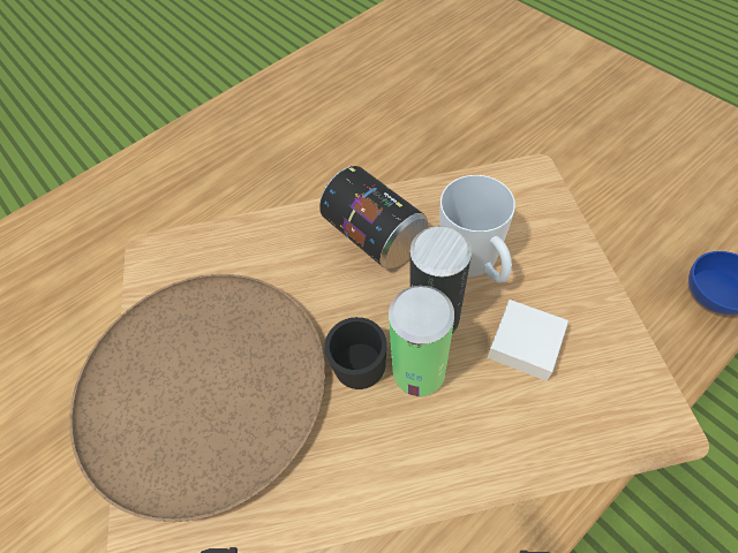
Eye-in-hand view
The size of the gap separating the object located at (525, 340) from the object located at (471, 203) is 1.9 centimetres.
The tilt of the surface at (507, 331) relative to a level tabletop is 0 deg.
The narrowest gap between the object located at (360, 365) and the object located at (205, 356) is 0.6 centimetres.
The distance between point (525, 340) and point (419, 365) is 13.1 centimetres.
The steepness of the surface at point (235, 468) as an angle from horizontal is 0 deg.
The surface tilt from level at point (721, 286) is 0 deg.
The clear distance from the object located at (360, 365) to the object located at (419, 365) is 0.5 centimetres.
